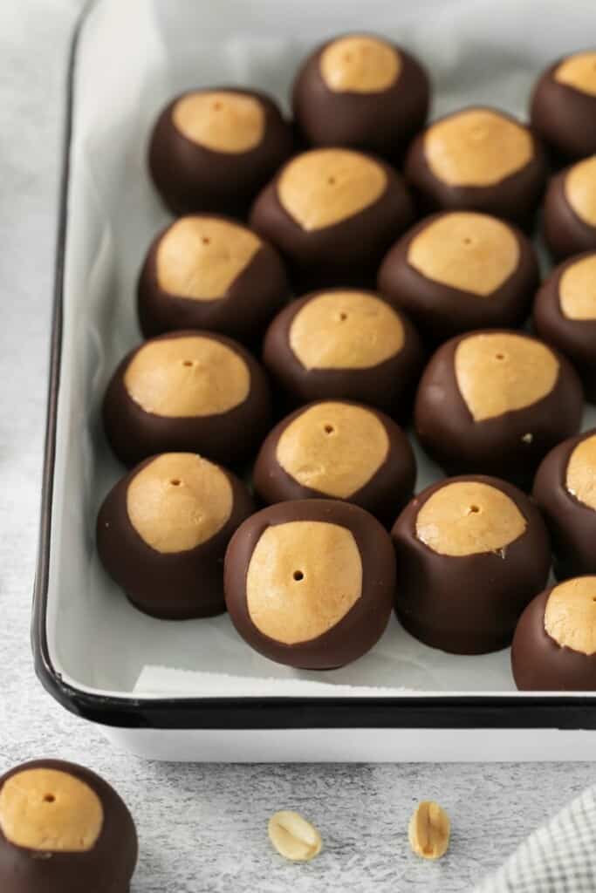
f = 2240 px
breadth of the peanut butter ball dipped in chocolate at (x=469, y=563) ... 2.9 centimetres.
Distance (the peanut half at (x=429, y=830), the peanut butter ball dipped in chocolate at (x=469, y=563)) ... 4.8 centimetres.
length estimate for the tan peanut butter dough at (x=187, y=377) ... 2.4 centimetres.
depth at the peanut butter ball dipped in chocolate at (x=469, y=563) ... 40.4 centimetres.
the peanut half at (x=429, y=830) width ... 0.7 centimetres.
